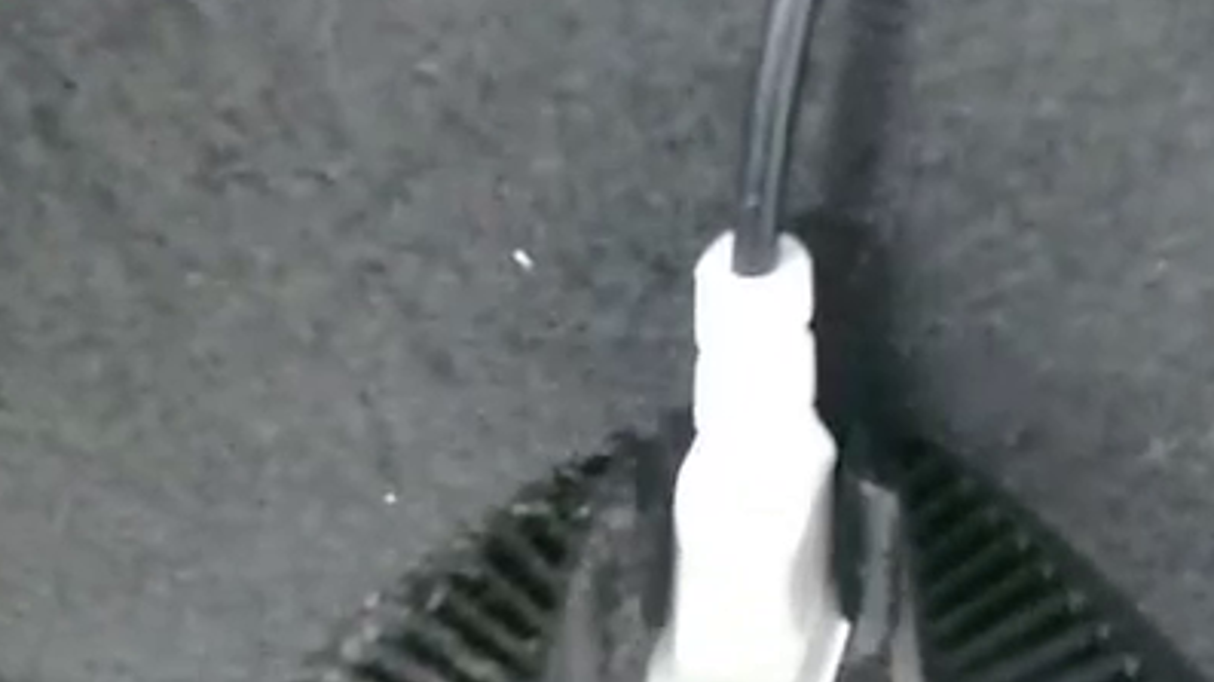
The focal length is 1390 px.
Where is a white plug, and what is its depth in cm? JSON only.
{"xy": [756, 637], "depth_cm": 11.4}
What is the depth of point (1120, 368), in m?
0.112
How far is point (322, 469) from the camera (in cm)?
12.8
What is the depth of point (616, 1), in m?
0.100
